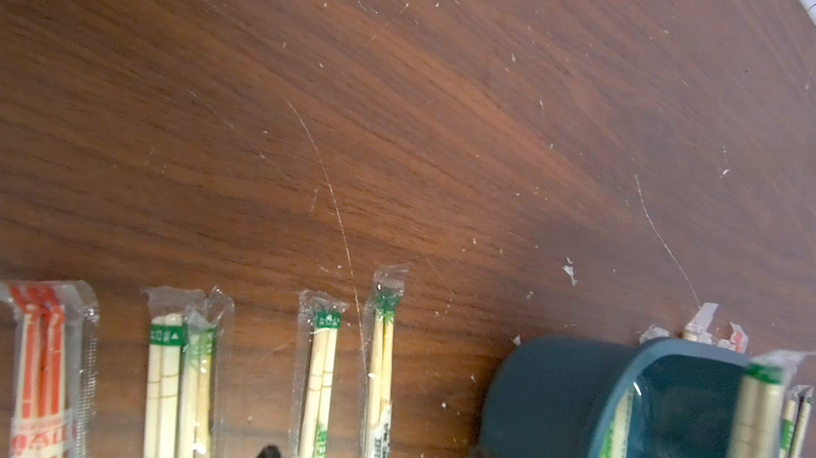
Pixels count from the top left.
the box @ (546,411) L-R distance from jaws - Right by 6.9cm
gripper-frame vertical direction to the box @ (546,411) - Down
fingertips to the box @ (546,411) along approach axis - 4.4cm
